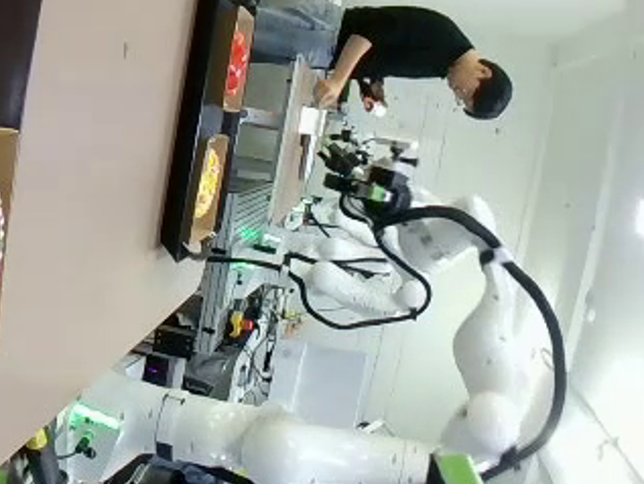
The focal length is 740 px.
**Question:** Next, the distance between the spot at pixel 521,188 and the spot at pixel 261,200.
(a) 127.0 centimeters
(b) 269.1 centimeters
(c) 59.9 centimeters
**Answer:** b

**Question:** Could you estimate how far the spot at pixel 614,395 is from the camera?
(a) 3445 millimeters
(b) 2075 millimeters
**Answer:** a

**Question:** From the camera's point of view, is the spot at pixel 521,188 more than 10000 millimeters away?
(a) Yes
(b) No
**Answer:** b

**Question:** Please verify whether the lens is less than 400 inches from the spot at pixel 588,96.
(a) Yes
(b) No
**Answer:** a

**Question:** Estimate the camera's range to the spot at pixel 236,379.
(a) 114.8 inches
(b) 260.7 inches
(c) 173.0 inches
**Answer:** a

